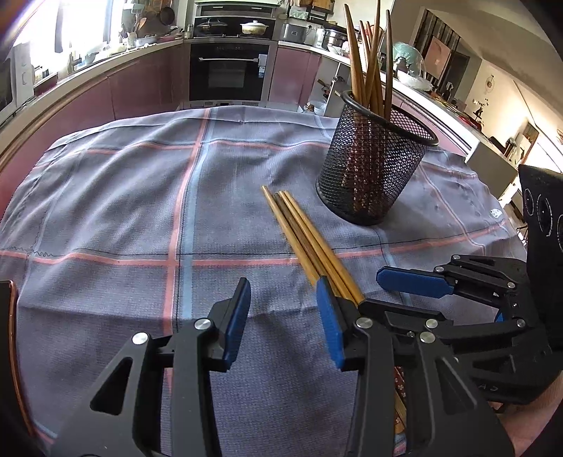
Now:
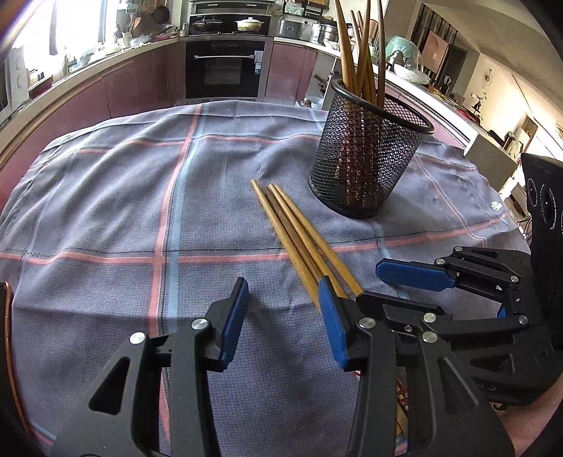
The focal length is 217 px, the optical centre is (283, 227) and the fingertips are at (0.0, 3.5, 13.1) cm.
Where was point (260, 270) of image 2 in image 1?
[272, 274]
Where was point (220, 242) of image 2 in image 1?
[232, 247]
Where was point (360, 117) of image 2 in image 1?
[368, 128]
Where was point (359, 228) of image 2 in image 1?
[364, 234]
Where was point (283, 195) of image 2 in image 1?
[292, 201]
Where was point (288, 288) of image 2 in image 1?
[298, 291]
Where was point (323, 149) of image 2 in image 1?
[332, 158]
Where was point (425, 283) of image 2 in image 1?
[425, 290]
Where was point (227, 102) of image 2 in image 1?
[235, 108]
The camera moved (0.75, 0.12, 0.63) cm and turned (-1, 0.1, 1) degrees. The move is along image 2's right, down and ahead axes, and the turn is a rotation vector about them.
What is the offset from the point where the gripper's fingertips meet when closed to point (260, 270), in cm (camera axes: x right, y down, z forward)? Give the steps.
Match in image 1: (272, 274)
Lens distortion: small
Without the rotation = (272, 274) rotated by (1, -0.1, -1) degrees = (272, 270)
Disparity in x = 272 − 260 = 12 px
Pixels from centre = 272 − 283 = -11 px
Depth = (focal length × move right − pixels from centre × move ahead) ÷ disparity = (217 × 0.75 − (-11) × 0.63) ÷ 12 = (162.75 − (-6.93)) ÷ 12 = 169.68 ÷ 12 = 14.1 cm
Right of the camera = (x − centre x) × depth ÷ focal length = (260 − 283) × 14.1 ÷ 217 = -1.5 cm
Down from the camera = (y − centre y) × depth ÷ focal length = (270 − 227) × 14.1 ÷ 217 = 2.8 cm
From the fingertips = (right, down, depth) − fingertips = (-1.5, 2.8, 14.1) − (0.0, 3.5, 13.1) = (-1.5, -0.7, 1.0) cm
Would the fingertips close on that exact spot? maybe
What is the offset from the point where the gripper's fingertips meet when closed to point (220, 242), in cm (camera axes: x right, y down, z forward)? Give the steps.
Match in image 1: (232, 247)
Lens distortion: too large to triangulate
Depth by eye ≈ 14.2 cm
Right of the camera ≈ -4.3 cm
Down from the camera ≈ 1.0 cm
From the fingertips = (right, down, depth) − fingertips = (-4.3, 1.0, 14.2) − (0.0, 3.5, 13.1) = (-4.3, -2.5, 1.1) cm
Would the fingertips close on that exact spot? no
